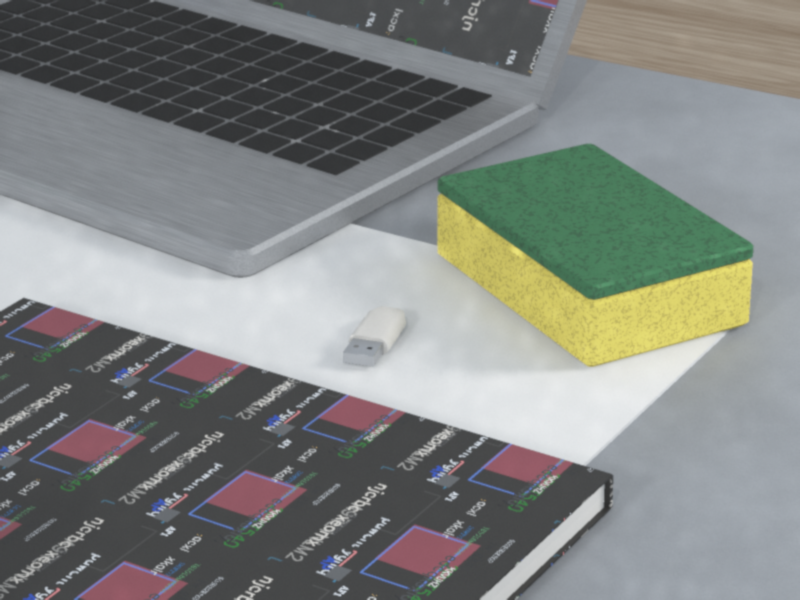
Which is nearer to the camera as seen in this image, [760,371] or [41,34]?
[760,371]

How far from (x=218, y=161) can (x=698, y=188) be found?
8.05 inches

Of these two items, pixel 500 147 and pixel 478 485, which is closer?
pixel 478 485

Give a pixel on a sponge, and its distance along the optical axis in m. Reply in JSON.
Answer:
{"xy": [594, 253], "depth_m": 0.928}

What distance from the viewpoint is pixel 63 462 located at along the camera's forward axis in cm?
83.3

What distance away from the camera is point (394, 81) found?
1141mm

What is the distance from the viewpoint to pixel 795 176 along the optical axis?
107.9 centimetres

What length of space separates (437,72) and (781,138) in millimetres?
160

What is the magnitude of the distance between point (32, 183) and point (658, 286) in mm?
281

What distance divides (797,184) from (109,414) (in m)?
0.353

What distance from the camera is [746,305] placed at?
3.096 feet

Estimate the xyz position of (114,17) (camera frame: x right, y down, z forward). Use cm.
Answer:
(-13.9, -13.7, 121.8)

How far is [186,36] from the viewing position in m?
1.194

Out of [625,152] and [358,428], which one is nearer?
[358,428]

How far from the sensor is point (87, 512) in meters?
0.804

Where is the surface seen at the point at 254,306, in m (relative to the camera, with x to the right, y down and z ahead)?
(-0.056, 0.003, 0.966)

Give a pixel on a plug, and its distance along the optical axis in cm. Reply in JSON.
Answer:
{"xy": [374, 336], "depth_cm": 92.7}

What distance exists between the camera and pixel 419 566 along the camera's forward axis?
775 mm

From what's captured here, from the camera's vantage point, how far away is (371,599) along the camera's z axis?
75.8 cm
